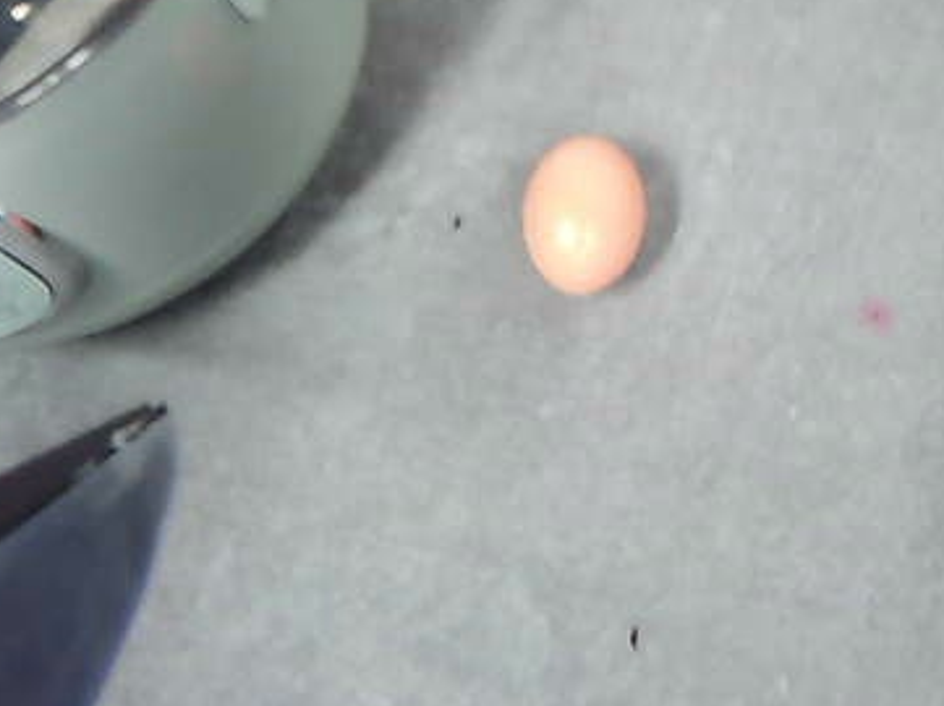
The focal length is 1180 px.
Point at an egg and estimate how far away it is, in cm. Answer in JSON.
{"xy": [581, 205], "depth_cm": 39.4}
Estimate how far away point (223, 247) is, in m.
0.415
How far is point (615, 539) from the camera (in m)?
0.379
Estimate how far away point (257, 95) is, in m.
0.391
